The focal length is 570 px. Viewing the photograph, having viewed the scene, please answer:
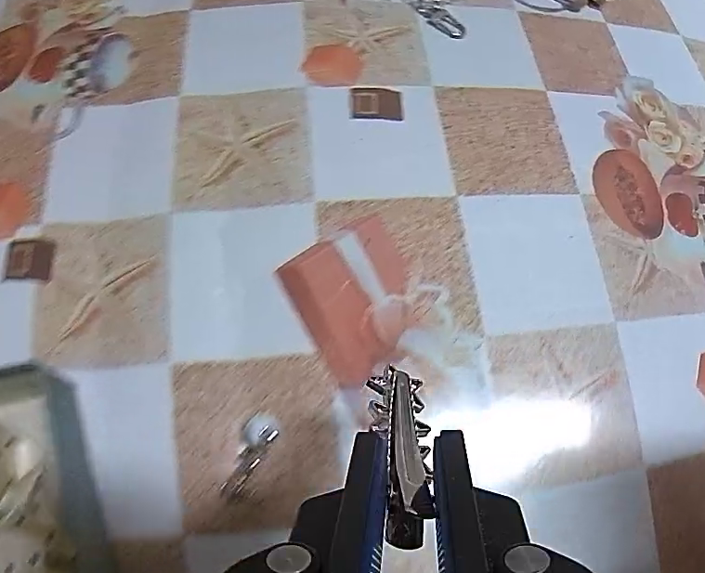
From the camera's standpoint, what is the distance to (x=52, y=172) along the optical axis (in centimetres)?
23.9

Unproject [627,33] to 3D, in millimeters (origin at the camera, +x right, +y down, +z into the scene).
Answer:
(173, -166, 314)

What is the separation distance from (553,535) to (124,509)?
0.166 meters

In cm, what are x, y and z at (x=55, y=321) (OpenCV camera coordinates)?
(-12.4, 1.4, 21.6)

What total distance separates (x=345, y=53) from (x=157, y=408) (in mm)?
194

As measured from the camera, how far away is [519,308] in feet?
0.775

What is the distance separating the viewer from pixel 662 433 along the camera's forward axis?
0.220 m

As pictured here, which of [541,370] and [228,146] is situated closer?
[541,370]

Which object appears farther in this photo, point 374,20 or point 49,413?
point 374,20

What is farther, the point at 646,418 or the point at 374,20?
the point at 374,20

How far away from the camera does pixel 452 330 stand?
231 millimetres

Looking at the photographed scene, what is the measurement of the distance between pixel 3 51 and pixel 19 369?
0.204 metres

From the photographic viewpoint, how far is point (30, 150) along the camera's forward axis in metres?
0.242

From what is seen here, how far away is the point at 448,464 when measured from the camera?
4.07 inches

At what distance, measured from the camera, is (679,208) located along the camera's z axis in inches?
10.47

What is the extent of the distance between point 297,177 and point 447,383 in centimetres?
10.9

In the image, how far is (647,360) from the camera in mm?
232

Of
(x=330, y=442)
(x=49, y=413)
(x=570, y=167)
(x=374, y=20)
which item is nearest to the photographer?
(x=49, y=413)

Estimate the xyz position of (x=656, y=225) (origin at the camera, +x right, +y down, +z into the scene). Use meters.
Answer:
(0.153, -0.032, 0.260)

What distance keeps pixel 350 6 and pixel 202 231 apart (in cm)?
15.8

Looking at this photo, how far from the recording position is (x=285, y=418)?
0.212 metres

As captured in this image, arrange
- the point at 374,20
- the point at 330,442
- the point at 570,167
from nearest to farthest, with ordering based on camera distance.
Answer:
the point at 330,442 → the point at 570,167 → the point at 374,20

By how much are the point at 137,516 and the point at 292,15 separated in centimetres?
25.6
